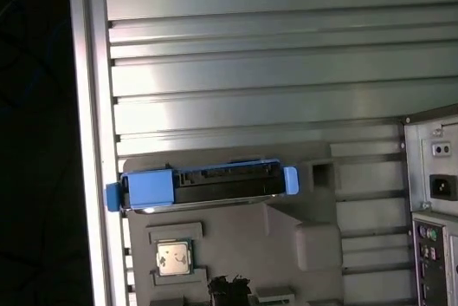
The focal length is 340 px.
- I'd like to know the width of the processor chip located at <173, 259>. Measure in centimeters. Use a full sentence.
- For the processor chip located at <173, 259>, the width is 3.5 centimeters.
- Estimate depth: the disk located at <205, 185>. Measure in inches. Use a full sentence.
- Along the camera's viewing axis, the disk located at <205, 185> is 8.1 inches out.
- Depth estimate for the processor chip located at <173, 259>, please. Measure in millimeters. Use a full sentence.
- The z-distance from the camera to the processor chip located at <173, 259> is 339 millimeters.
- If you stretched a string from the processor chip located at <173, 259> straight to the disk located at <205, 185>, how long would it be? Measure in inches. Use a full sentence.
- As the crow flies, the processor chip located at <173, 259> to the disk located at <205, 185> is 6.2 inches.
